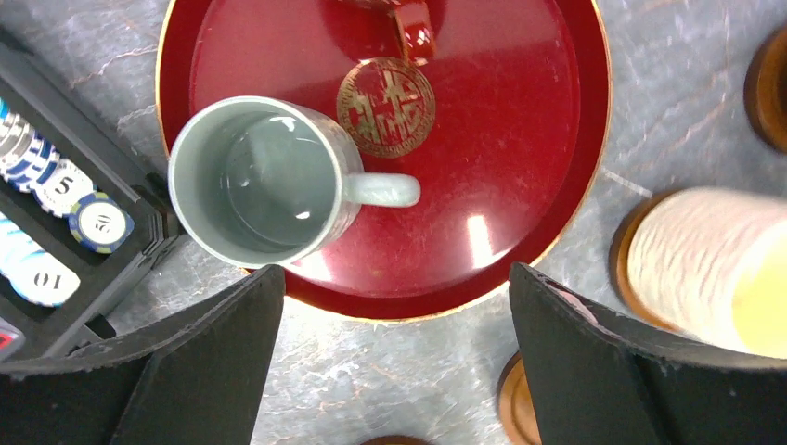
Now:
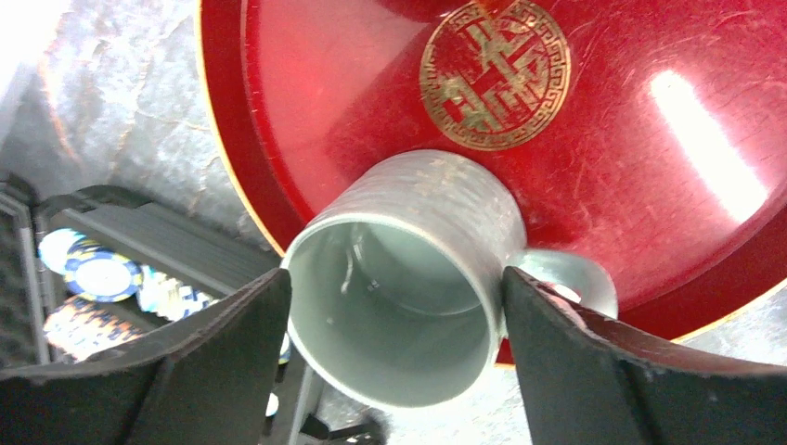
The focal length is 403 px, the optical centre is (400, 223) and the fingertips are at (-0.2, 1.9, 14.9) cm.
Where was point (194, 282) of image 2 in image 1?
[58, 139]
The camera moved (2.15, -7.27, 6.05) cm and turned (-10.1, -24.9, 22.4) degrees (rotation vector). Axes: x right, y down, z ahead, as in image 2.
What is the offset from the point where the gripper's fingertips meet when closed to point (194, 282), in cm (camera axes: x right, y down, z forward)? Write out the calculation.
Same point in image 1: (58, 139)
Lens distortion: small
With the camera's turn undone = (58, 139) rotated by (10.1, 24.9, -22.4) degrees = (265, 172)
Shift in y = 172 - 282 = -110 px
Pixels from centre = 172 - 223 = -51 px
Depth = (focal length · move down - pixels from centre · move ahead) / shift = (403 · (-7.27) - (-51) · 6.05) / (-110) = (-2929.81 - (-308.55)) / (-110) = -2621.26 / (-110) = 23.8 cm
Right of the camera = (x - centre x) · depth / focal length = (194 - 400) · 23.8 / 403 = -12.2 cm
Down from the camera = (y - centre y) · depth / focal length = (282 - 223) · 23.8 / 403 = 3.5 cm
Offset = (right, down, depth) - fingertips = (-12.2, 3.5, 23.8) - (-0.2, 1.9, 14.9) = (-12.0, 1.6, 8.9) cm
If I closed now, would that point be between the fingertips? no
